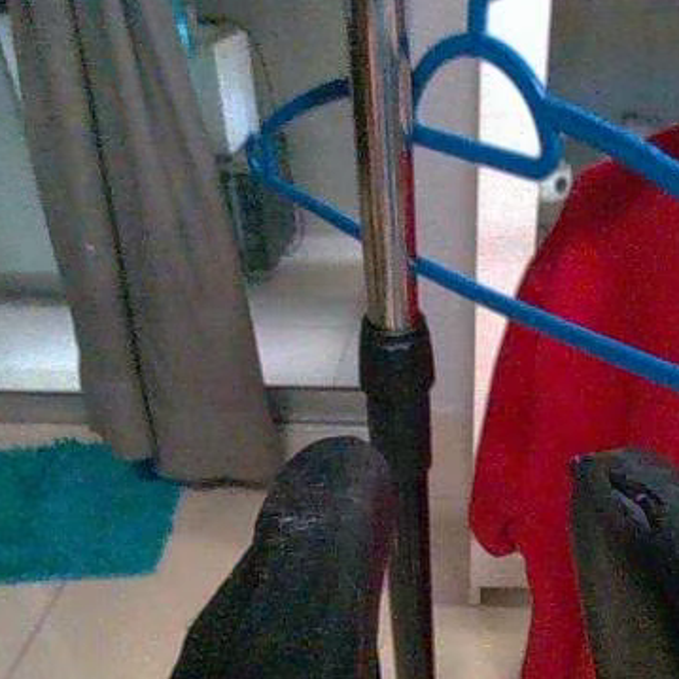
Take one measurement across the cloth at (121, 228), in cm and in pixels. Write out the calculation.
True size ≈ 25.9 cm
Endpoints: (54, 244), (223, 204)
Apparent size = √((223 - 54)² + (244 - 204)²) = 174 px
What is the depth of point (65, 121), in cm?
100.3
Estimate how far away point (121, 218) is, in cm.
107.7
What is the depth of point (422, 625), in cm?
41.7
